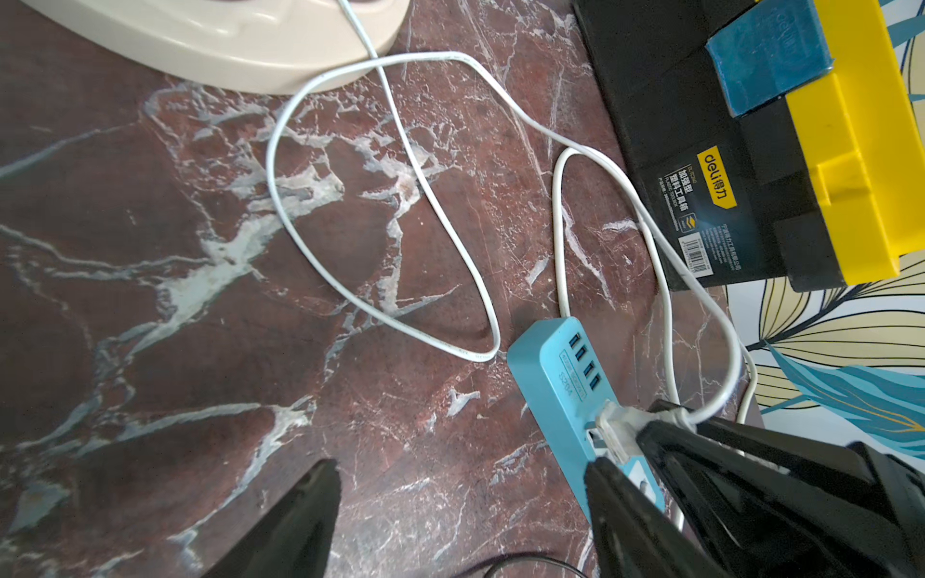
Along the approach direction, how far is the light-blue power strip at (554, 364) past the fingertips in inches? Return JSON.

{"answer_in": 3.9}

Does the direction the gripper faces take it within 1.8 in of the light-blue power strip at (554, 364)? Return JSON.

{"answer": false}

